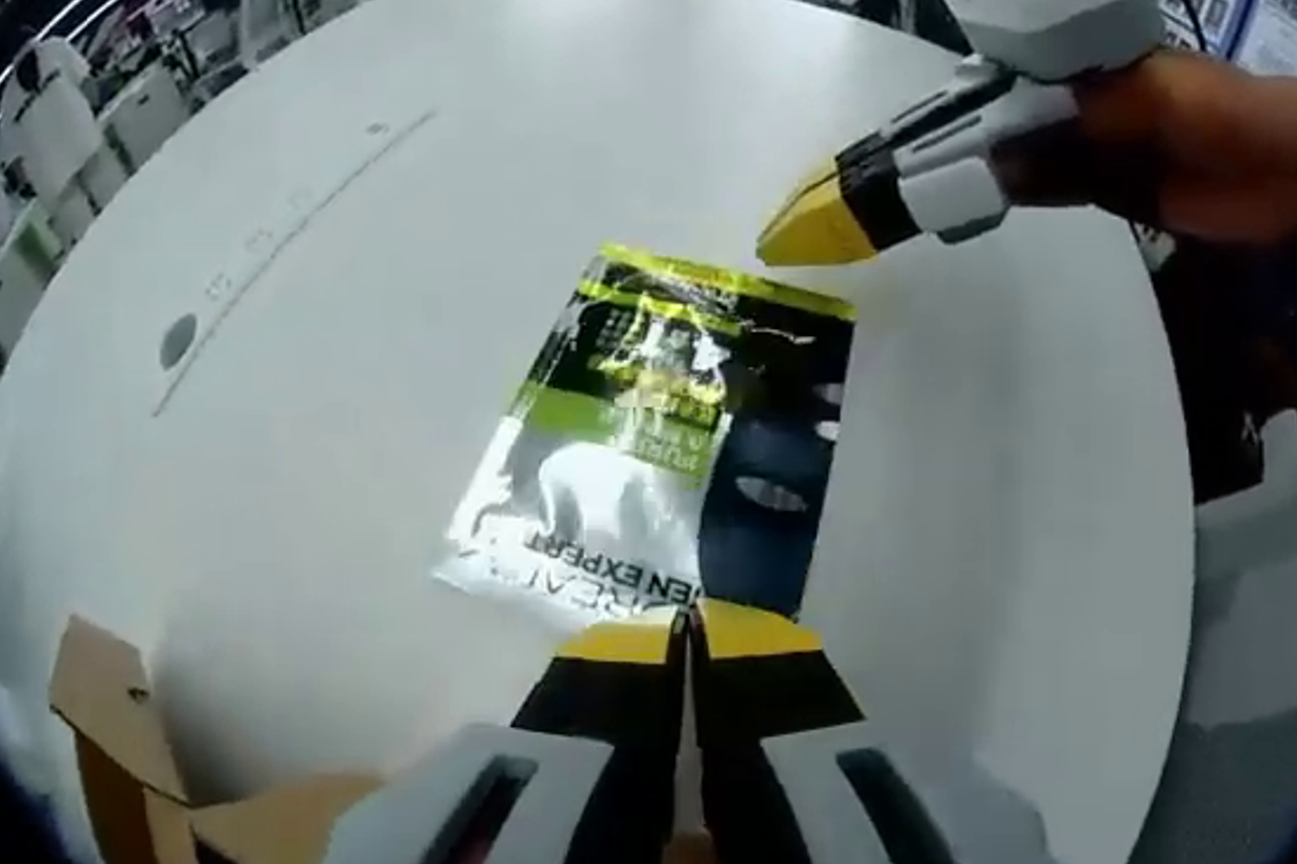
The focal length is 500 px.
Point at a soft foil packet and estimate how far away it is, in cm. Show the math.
Location: (655, 472)
Edge pixels: (508, 410), (826, 490)
Size in pixels = √((826 − 508)² + (490 − 410)²) = 328 px
Physical size ≈ 12.0 cm
Depth = focal length × physical size / size in pixels = 500 × 12.0 / 328 = 18.3 cm
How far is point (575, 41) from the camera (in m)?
0.37
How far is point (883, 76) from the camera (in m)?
0.36
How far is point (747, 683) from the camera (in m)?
0.07
